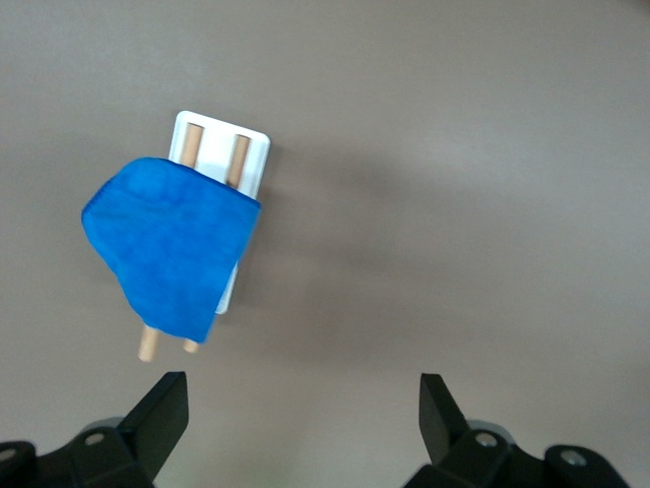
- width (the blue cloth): 13.5 cm
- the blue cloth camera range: 34.1 cm
